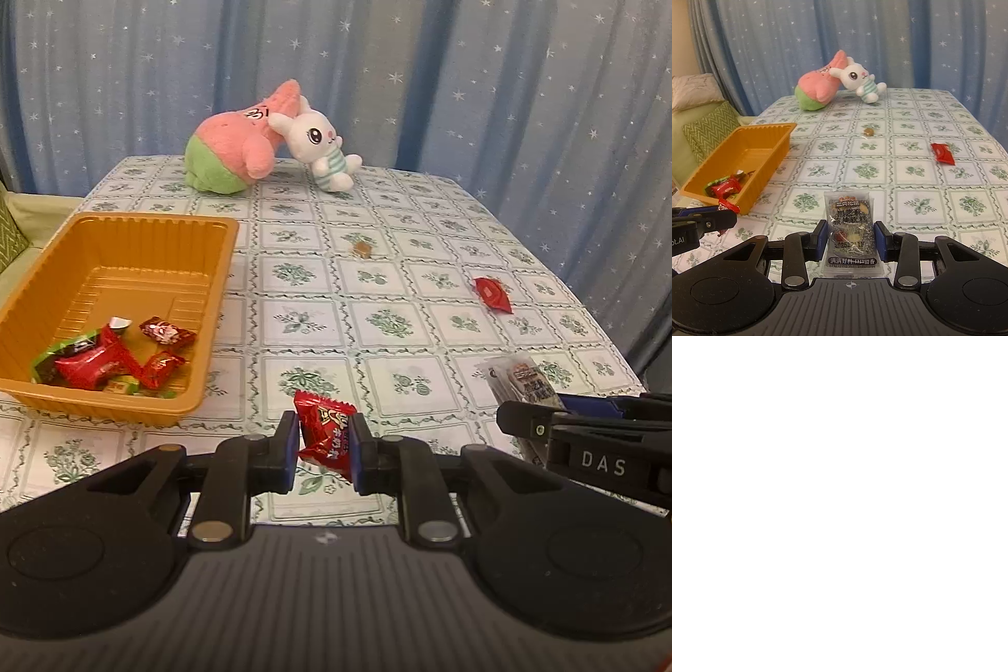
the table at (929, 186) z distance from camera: 334 mm
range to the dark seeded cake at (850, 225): 136 mm
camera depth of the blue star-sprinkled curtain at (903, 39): 634 mm
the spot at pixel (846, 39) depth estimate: 790 mm
